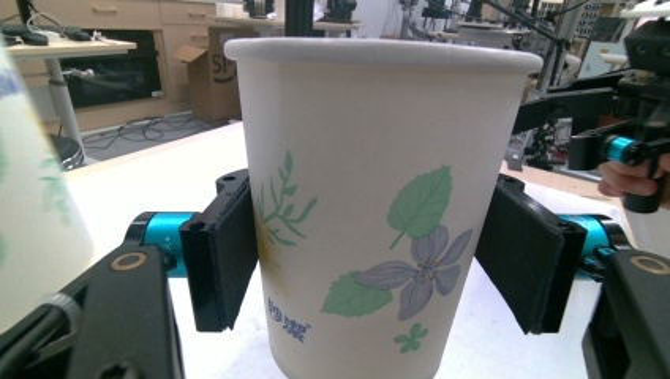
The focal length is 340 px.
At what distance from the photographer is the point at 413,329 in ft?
0.27

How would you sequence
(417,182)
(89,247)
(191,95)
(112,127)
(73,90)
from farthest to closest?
(191,95)
(112,127)
(73,90)
(89,247)
(417,182)

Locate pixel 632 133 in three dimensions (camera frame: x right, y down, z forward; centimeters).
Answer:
(18.3, -3.4, 21.0)

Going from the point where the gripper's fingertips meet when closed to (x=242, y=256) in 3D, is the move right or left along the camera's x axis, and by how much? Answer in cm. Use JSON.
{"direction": "left", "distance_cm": 3.2}

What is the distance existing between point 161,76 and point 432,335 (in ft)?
9.52

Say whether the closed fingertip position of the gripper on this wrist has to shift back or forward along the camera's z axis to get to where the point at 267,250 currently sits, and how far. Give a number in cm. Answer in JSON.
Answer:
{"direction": "back", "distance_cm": 2.9}

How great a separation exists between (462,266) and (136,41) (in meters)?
2.82

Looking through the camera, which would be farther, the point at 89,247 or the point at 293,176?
the point at 89,247

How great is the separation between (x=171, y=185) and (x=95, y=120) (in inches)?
94.87

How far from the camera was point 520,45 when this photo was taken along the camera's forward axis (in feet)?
4.28

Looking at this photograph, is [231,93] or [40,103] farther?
[231,93]

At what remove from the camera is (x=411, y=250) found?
73mm

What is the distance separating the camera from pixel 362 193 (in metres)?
0.07

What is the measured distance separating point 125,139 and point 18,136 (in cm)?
242.1

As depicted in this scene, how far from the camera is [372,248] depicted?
7.1 centimetres

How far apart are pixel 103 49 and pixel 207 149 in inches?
46.05

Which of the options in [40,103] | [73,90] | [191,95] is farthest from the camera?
[191,95]

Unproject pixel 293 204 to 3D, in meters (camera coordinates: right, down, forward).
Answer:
(-0.009, 0.003, 0.072)

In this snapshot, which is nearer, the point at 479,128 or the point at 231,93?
the point at 479,128

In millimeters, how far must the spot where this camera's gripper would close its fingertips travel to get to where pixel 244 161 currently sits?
337

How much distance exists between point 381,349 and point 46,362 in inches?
2.56

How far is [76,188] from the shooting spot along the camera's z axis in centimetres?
33.9

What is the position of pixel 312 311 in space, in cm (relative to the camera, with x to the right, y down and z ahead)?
(-0.5, 2.9, 8.1)

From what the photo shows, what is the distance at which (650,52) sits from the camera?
23.8cm

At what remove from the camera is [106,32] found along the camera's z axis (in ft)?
7.10

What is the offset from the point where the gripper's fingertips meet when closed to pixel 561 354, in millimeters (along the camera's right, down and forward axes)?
(129, 94, 94)

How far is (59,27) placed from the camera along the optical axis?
137.9 cm
